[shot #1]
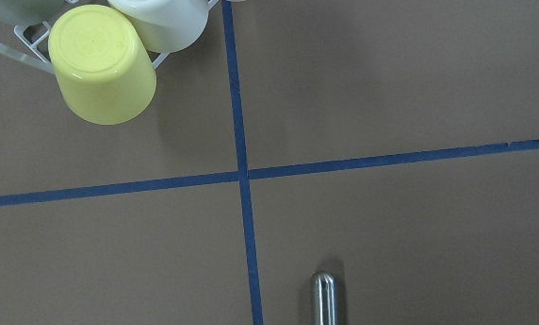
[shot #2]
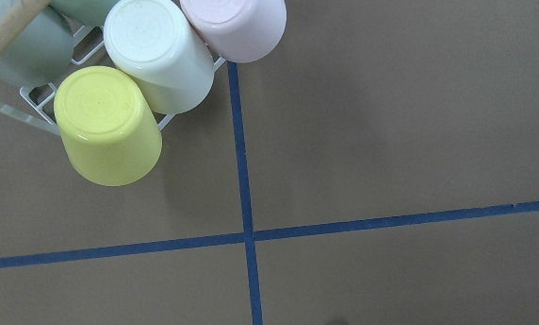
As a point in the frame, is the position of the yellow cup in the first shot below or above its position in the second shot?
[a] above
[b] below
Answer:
a
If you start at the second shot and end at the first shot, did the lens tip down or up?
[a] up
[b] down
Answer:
b
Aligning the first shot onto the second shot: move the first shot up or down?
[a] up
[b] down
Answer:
b
